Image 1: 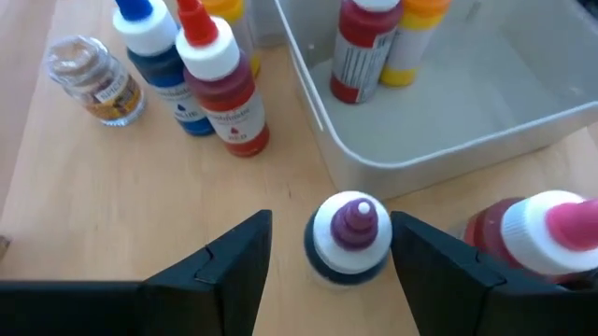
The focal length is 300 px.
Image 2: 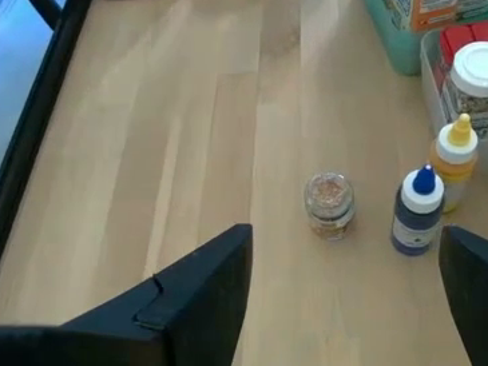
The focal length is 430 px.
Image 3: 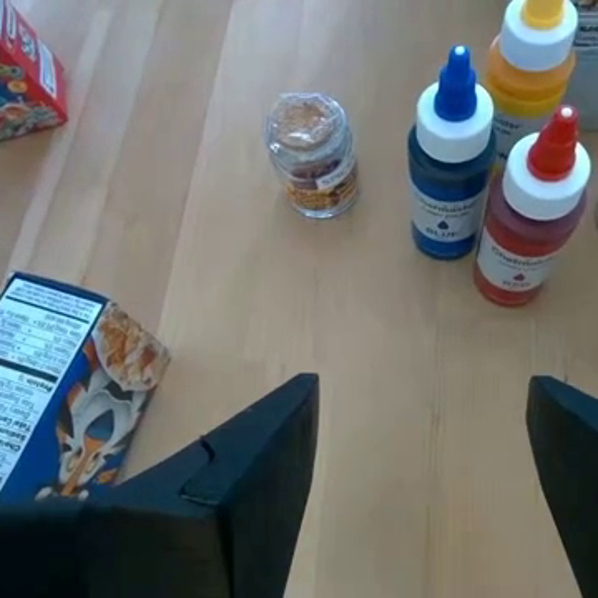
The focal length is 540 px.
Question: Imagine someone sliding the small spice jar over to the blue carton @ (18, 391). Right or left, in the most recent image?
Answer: Left

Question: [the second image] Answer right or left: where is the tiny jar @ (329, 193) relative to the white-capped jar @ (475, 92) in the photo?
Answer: Left

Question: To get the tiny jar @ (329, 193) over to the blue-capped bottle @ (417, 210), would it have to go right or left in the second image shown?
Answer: Right

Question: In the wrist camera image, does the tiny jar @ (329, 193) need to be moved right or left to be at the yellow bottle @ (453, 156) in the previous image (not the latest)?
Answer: Right

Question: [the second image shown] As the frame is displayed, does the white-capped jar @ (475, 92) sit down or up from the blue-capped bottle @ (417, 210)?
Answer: Up

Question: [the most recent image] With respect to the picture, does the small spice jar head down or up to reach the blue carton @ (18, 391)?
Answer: Down

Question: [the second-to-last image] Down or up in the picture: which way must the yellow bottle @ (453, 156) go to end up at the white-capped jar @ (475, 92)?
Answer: Up

